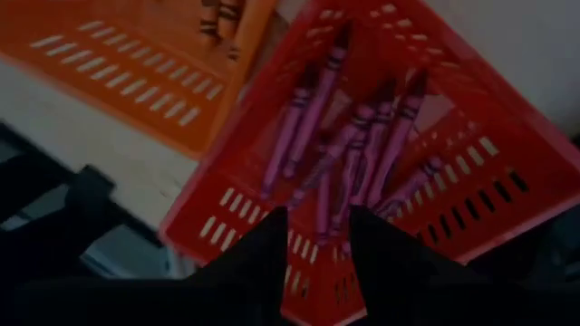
[INFO] the red bin at pixel [507, 172] left-right offset relative to the gripper: 8.5 cm to the right
[INFO] the red bin at pixel [507, 172] along-axis offset from fingertips: 2.4 cm
